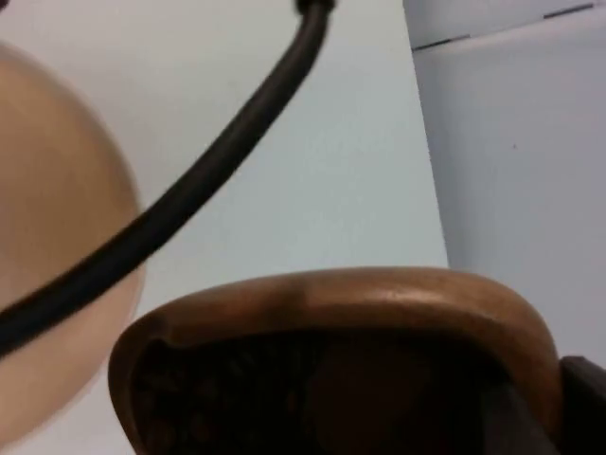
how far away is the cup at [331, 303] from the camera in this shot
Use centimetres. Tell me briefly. Seen from the camera, the cup at [331, 303] lies at a depth of 11.1 centimetres.
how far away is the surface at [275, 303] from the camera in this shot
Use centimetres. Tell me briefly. Seen from the camera, the surface at [275, 303] lies at a depth of 11.3 centimetres.
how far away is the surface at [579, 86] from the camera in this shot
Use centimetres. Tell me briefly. Seen from the camera, the surface at [579, 86] lies at a depth of 51.3 centimetres.
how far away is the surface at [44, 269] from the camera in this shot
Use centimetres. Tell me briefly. Seen from the camera, the surface at [44, 269] lies at a depth of 33.3 centimetres.
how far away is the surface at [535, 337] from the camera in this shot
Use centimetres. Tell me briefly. Seen from the camera, the surface at [535, 337] lies at a depth of 10.6 centimetres.
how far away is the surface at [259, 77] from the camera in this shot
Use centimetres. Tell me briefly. Seen from the camera, the surface at [259, 77] lies at a depth of 45.1 centimetres.
